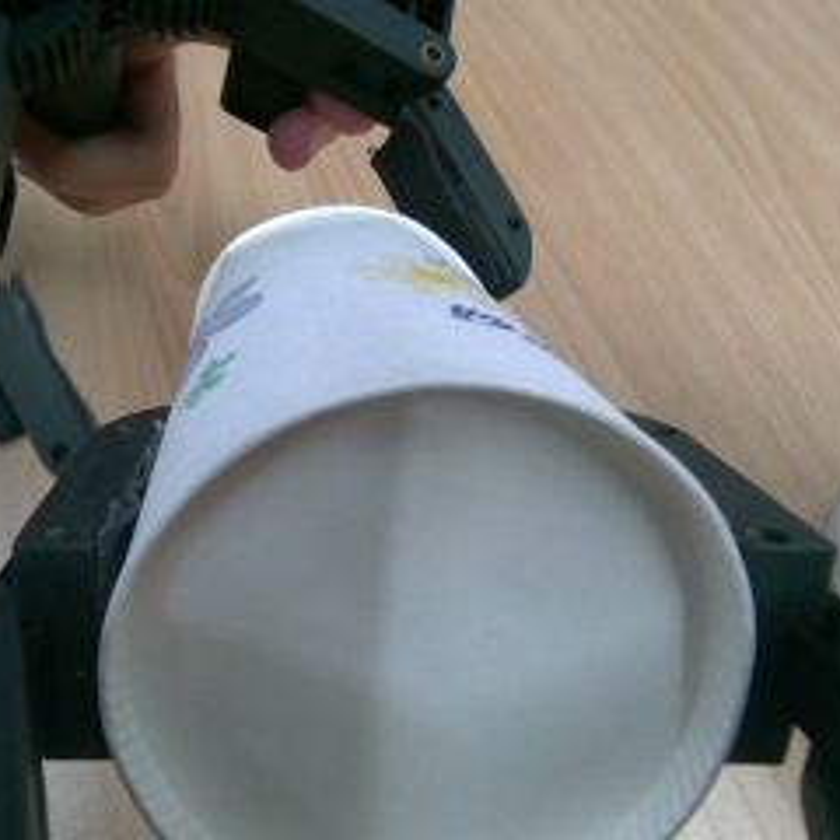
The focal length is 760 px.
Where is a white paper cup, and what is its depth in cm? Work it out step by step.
Position in the image: (432, 621)
Opposite edges: (141, 523), (722, 523)
Apparent size = 722 - 141 = 581 px
True size: about 4.9 cm
Distance from the camera = focal length * true size / apparent size = 760 * 4.9 / 581 = 6.4 cm
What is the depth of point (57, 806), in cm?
18.9
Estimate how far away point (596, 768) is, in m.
0.07
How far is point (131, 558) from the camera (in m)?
0.06
